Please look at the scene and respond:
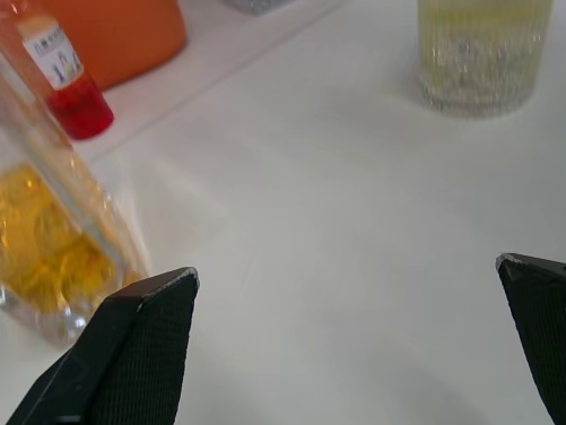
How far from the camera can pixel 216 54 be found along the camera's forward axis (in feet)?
1.300

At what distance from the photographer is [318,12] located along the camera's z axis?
399 mm

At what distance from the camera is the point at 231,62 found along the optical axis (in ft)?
1.246

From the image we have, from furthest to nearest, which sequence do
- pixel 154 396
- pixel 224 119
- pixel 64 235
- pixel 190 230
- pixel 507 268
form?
pixel 224 119 > pixel 190 230 > pixel 64 235 > pixel 507 268 > pixel 154 396

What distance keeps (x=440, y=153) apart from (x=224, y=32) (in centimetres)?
26.6

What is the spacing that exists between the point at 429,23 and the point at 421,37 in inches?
0.54

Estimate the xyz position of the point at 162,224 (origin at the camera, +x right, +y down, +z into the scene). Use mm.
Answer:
(-70, 7, 262)

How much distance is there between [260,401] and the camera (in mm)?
167

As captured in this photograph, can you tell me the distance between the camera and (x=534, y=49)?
0.234m

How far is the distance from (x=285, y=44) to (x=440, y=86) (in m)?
0.164

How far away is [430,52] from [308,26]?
166 mm

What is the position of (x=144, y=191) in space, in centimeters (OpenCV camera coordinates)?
(-8.9, -1.3, 29.0)

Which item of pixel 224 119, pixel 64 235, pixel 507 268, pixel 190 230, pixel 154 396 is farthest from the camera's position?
pixel 224 119

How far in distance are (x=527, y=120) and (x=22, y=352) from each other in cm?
28.9

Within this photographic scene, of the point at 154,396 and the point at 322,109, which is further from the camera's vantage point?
the point at 322,109

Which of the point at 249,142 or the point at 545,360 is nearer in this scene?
the point at 545,360

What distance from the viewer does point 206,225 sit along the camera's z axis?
0.251 meters

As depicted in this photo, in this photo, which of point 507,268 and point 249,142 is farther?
point 249,142

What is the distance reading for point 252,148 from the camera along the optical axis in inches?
11.43

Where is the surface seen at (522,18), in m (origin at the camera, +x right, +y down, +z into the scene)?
(0.120, -0.097, 0.218)

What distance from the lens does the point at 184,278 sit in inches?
3.70

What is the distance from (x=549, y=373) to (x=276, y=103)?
0.269 metres

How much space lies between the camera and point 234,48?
396 millimetres
